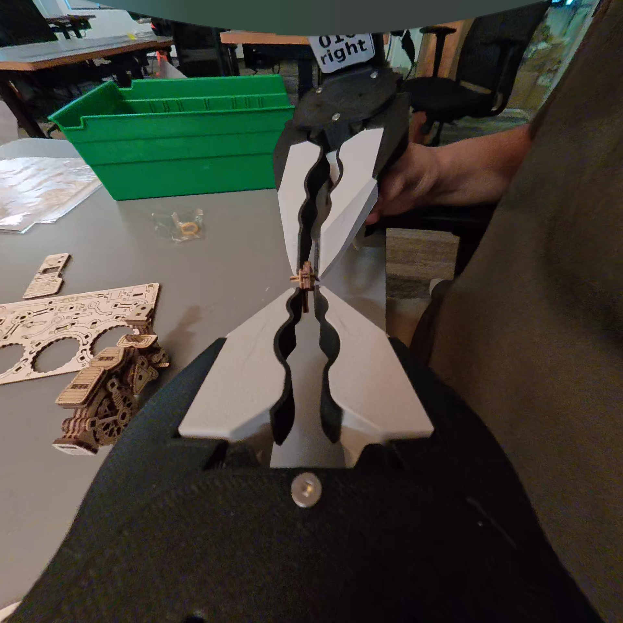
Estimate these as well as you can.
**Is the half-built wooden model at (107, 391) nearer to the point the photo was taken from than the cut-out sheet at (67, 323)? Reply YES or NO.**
YES.

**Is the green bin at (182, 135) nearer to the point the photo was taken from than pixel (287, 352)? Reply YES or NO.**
NO.

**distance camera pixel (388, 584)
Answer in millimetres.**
40

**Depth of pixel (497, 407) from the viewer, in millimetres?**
175

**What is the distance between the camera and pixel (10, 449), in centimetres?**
17

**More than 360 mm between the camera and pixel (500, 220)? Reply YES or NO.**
NO.

